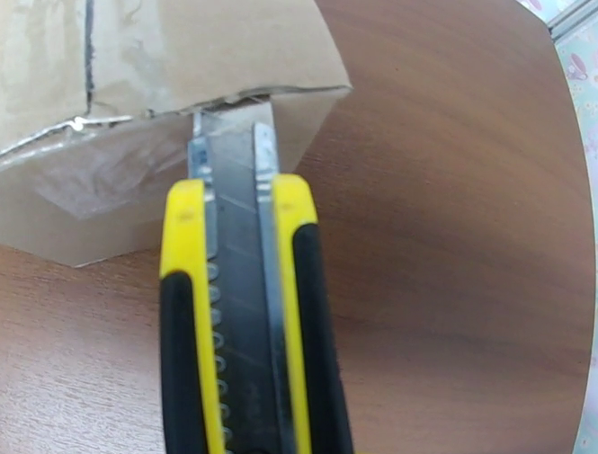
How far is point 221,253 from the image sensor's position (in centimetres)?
7.1

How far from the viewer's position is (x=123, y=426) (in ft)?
0.642

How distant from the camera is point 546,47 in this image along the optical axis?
432mm

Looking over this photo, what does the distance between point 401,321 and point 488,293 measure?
0.093 m

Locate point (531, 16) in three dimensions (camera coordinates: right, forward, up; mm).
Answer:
(386, 447, 364)

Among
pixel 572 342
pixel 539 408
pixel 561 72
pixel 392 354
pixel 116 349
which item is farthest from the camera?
pixel 561 72

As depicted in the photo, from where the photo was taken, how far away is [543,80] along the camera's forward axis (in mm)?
397

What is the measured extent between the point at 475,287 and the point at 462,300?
0.060 ft

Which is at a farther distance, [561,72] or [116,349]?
[561,72]

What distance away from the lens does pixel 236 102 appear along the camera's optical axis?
0.084 metres

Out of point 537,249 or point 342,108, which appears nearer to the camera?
point 342,108

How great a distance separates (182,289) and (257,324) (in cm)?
1.5

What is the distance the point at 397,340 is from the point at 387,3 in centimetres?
33.1

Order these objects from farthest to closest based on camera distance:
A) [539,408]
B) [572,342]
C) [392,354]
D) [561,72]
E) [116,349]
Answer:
[561,72] → [572,342] → [539,408] → [392,354] → [116,349]

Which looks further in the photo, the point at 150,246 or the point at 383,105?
the point at 383,105

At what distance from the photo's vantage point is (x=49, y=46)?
0.249 ft

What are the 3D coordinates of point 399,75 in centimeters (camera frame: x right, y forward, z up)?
(9.1, 31.2, 13.9)

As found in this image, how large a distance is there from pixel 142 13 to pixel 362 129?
22.2 cm

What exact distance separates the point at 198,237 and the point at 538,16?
70.0cm

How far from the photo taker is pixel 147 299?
219 mm

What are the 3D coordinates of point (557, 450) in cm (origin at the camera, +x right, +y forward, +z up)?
(29.7, 28.3, -23.5)

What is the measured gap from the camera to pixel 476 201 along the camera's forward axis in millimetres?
303

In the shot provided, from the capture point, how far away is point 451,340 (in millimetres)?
268
